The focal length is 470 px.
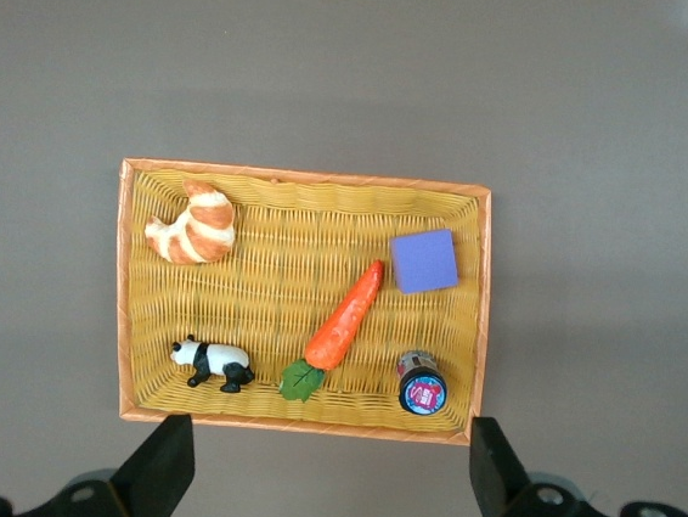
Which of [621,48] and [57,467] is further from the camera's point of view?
[57,467]

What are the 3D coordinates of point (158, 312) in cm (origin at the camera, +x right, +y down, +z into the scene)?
(-21.7, 6.3, 55.7)

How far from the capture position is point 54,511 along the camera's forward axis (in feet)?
0.33

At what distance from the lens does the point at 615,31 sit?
54.1 centimetres

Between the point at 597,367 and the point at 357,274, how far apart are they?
0.32 m

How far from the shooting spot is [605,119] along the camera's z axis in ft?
1.79

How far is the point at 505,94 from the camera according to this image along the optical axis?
1.801 feet

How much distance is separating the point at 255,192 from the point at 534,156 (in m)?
0.33

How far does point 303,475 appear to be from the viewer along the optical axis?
1.909 ft

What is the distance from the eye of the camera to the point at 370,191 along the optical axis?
0.51 m

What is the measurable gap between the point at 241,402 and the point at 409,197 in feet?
0.98

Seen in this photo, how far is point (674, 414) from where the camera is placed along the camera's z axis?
1.852 ft

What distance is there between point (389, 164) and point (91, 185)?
0.35 meters

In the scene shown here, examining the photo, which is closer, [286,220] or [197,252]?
[197,252]

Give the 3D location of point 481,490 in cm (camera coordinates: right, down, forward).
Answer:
(4.0, 6.7, 13.3)

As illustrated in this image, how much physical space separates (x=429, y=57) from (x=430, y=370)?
357mm

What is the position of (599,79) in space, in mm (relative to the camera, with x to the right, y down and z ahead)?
(302, -211, 545)

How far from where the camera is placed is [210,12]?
21.80 inches

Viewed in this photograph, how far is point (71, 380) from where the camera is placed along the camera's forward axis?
583 millimetres

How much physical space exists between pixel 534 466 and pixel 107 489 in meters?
0.59
